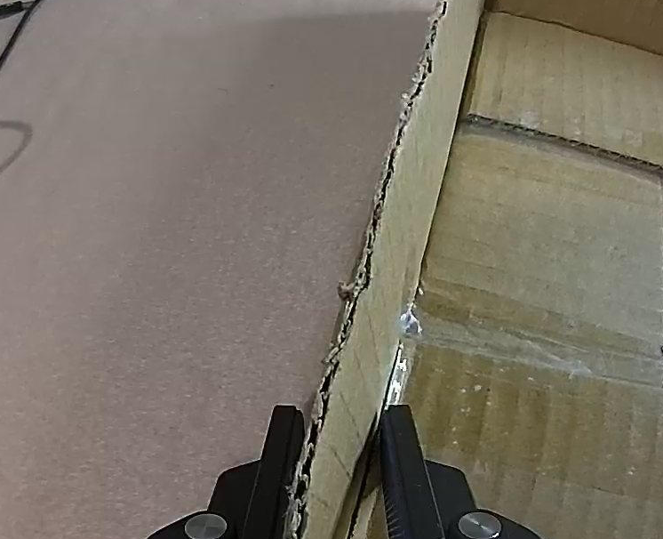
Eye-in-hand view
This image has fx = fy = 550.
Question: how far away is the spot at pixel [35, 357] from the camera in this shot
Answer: 15.1 cm

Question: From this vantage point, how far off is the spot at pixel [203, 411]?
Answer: 14.0 cm

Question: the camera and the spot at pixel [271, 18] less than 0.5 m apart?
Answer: yep

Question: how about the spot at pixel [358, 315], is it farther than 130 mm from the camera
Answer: nope

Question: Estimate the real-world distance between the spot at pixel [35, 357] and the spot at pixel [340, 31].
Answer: 17.8 cm

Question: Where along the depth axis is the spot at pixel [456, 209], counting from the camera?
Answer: 16.3 cm

